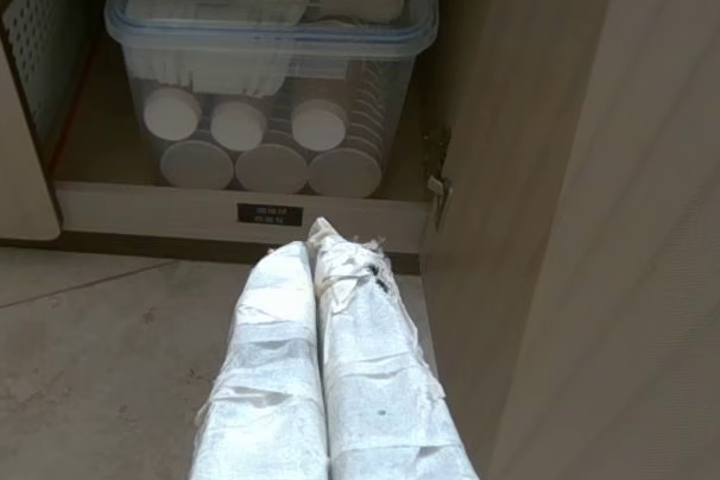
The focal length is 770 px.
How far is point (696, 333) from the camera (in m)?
0.334
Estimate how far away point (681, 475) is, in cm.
34.6
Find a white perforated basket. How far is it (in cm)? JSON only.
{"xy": [43, 23], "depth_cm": 82.4}
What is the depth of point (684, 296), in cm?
34.2
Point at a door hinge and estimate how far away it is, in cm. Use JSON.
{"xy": [434, 141], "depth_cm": 77.7}
